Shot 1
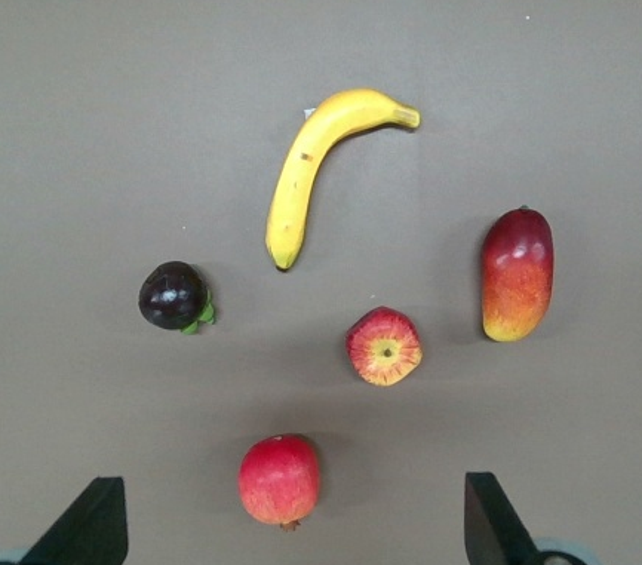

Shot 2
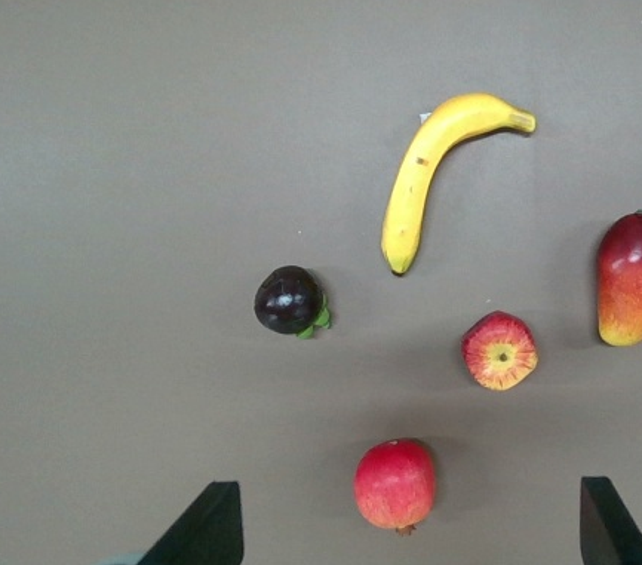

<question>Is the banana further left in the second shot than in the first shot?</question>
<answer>no</answer>
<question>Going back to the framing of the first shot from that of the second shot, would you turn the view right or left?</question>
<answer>right</answer>
